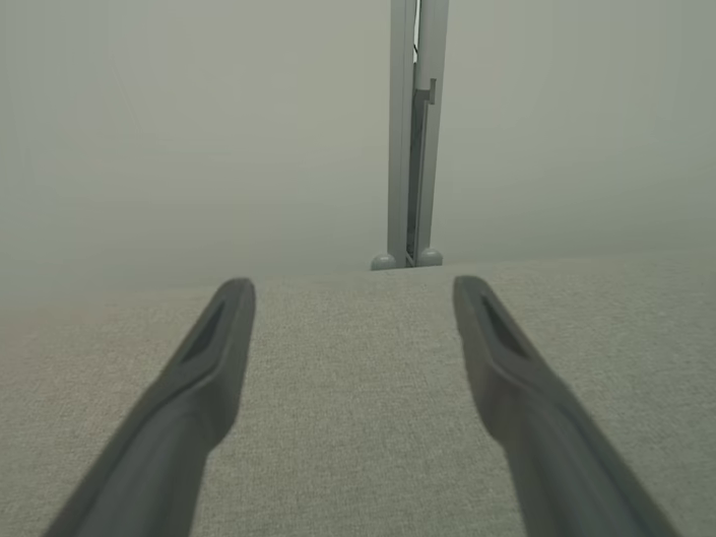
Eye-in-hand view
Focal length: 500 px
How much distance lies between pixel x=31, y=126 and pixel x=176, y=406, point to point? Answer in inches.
Close to 29.4 in.
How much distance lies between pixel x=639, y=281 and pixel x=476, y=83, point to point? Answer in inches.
Close to 14.6 in.
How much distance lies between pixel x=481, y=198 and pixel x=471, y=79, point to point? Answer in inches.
Close to 7.1 in.
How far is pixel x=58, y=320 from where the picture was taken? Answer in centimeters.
About 43.4 cm from the camera.
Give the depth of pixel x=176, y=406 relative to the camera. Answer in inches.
It's about 2.9 in away.
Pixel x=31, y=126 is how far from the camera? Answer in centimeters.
Pixel x=31, y=126 sits about 65.9 cm away.
